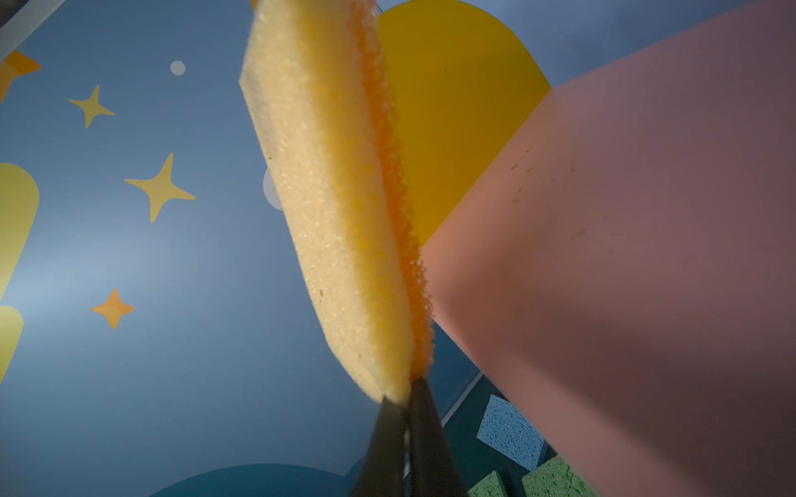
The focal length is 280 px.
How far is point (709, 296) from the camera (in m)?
0.070
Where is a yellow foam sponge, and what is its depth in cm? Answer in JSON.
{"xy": [313, 78], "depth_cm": 5.9}
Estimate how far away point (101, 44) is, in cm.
43.2
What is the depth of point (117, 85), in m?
0.444
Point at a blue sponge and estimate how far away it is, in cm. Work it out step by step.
Location: (507, 432)
Endpoints: (484, 415), (542, 450)
Span in pixels = √((542 - 484)² + (450 - 415)²) = 68 px
Real span ≈ 11.1 cm
Depth = focal length × real span / span in pixels = 280 × 11.1 / 68 = 45.7 cm
